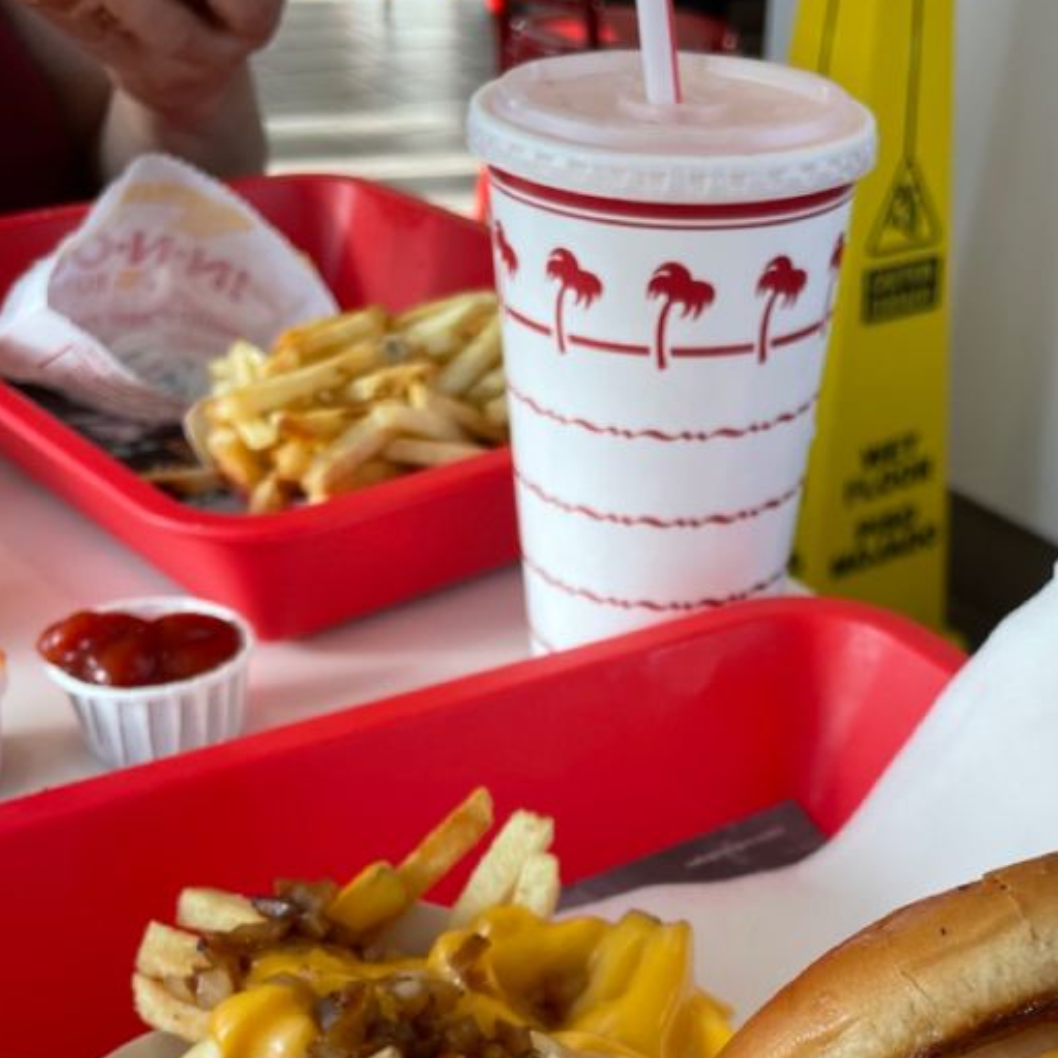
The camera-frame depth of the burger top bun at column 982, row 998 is 14.8 in.
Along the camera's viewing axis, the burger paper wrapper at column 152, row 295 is 28.4 in out.
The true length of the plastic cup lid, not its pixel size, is 3.4 in.
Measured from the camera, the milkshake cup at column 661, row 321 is 19.6 in away.
